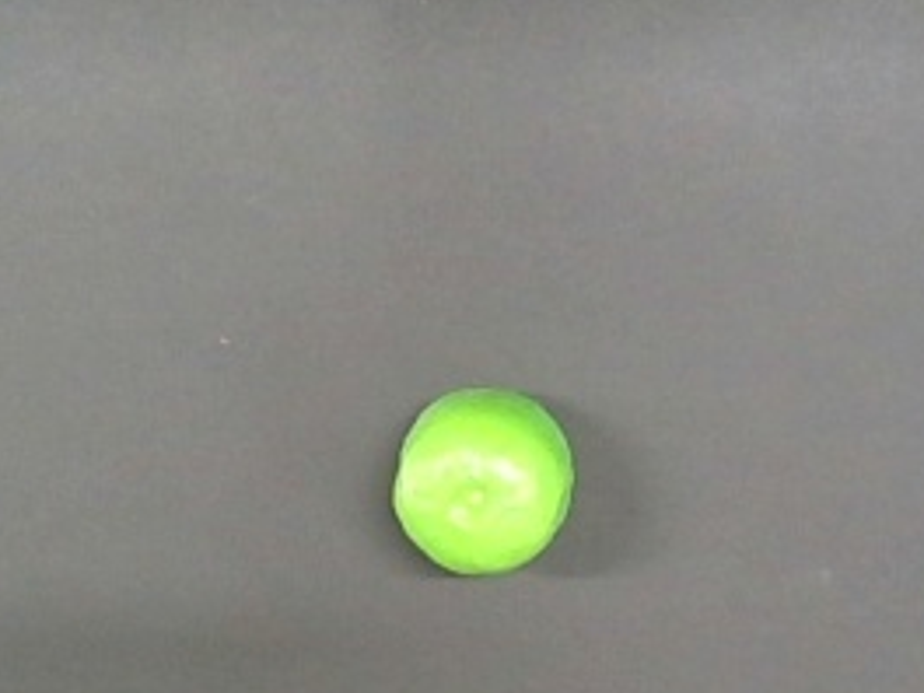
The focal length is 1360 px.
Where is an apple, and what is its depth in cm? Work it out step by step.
Location: (484, 481)
Endpoints: (484, 390), (484, 575)
Apparent size = 575 - 390 = 185 px
Real size ~ 7.8 cm
Depth = focal length * real size / apparent size = 1360 * 7.8 / 185 = 57.3 cm
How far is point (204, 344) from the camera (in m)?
0.618
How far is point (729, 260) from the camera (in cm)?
60.1
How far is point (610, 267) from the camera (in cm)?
60.4
